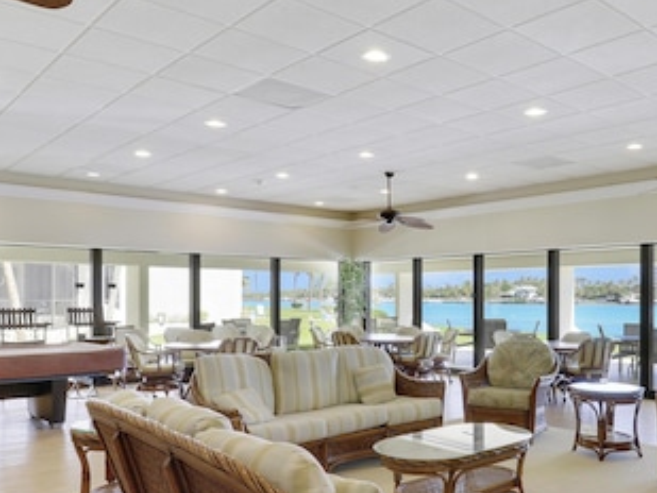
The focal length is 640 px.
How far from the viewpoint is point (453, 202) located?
1144 cm

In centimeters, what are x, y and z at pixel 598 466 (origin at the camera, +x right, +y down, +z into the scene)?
(234, 191, 509)

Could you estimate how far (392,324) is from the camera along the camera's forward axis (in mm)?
12945

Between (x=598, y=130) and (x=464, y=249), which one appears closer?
(x=598, y=130)

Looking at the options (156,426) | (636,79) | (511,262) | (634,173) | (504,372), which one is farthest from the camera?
(511,262)

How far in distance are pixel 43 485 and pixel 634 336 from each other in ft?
24.7

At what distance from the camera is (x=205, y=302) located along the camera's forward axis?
12.1 metres

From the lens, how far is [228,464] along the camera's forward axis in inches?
85.1

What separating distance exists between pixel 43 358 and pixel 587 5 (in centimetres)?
624

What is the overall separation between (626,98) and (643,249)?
12.6ft

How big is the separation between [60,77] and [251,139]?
7.21 ft

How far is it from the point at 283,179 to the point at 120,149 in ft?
8.02

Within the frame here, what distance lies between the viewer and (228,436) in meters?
2.54

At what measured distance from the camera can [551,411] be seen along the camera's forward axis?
760cm

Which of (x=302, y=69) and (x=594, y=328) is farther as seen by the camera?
(x=594, y=328)

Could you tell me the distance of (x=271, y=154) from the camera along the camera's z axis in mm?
8279

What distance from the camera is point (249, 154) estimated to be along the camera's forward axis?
831 cm

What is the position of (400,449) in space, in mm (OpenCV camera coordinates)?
(495, 1363, 4162)

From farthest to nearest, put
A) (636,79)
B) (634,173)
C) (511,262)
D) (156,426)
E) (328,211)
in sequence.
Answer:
(328,211), (511,262), (634,173), (636,79), (156,426)

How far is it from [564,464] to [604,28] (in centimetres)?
356

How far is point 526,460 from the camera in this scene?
5.44 meters

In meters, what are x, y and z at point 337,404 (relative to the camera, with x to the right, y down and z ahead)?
(0.11, 1.47, 5.87)

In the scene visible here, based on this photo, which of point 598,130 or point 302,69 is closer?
point 302,69
